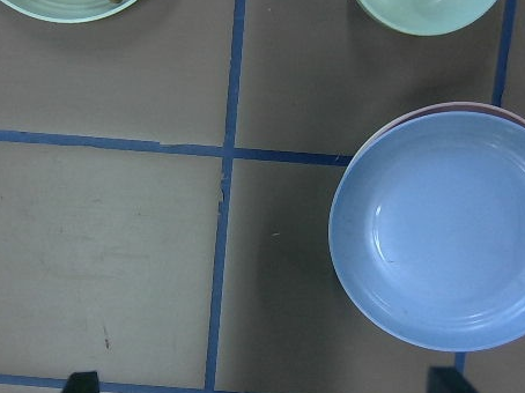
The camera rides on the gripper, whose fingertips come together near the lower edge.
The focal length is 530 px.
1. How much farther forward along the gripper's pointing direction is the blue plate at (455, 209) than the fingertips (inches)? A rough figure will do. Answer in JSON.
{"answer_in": 13}
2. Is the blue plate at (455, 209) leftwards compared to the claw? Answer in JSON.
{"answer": false}
